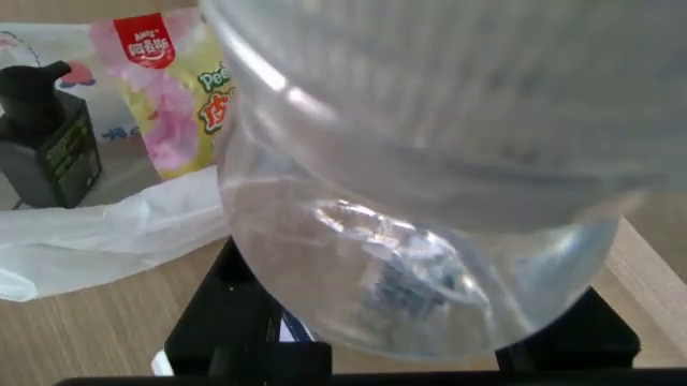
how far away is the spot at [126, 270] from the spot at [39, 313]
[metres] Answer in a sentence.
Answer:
Going straight from the spot at [39, 313] to the spot at [126, 270] covers 0.062 m.
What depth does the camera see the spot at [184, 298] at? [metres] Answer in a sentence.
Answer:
From the look of it, the spot at [184, 298] is 0.305 m from the camera.
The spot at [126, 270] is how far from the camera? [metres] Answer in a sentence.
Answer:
In this image, the depth of the spot at [126, 270] is roughly 0.297 m.
